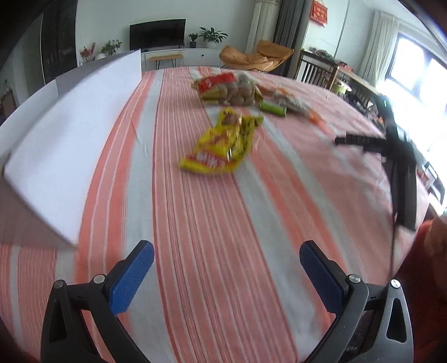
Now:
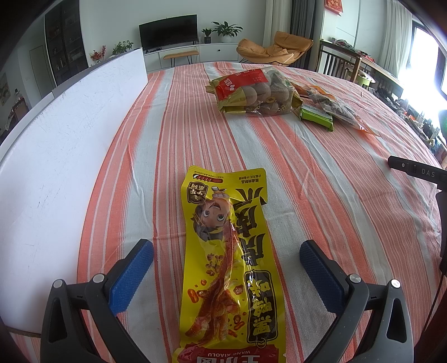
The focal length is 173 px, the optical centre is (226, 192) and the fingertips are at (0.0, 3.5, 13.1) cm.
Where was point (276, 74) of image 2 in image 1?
[243, 76]
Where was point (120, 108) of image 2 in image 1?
[121, 96]
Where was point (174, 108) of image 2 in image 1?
[166, 98]
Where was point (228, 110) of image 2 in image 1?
[206, 100]
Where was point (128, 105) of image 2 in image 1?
[128, 95]
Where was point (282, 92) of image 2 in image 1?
[246, 89]
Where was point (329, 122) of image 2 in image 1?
[283, 111]
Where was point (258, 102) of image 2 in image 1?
[228, 95]
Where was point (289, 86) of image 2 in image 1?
[252, 85]
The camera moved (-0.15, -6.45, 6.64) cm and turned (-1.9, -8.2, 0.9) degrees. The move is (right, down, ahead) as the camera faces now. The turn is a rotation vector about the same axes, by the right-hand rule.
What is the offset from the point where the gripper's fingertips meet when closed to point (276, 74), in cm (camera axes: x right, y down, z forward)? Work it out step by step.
Same point in image 1: (243, 76)
Lens distortion: too large to triangulate
Depth ~ 18.7 cm
Right of the camera ~ 6.8 cm
Down from the camera ~ -16.1 cm
From the fingertips = (right, down, depth) - fingertips = (6.8, -16.1, 18.7) - (0.0, 3.5, 13.1) = (6.8, -19.6, 5.6) cm
Between the fingers? no
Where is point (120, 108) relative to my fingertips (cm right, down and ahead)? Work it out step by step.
Same point in image 1: (121, 96)
Lens distortion: too large to triangulate
Depth ~ 20.2 cm
Right of the camera ~ -16.1 cm
Down from the camera ~ -12.7 cm
From the fingertips = (right, down, depth) - fingertips = (-16.1, -12.7, 20.2) - (0.0, 3.5, 13.1) = (-16.1, -16.2, 7.1) cm
Between the fingers? no
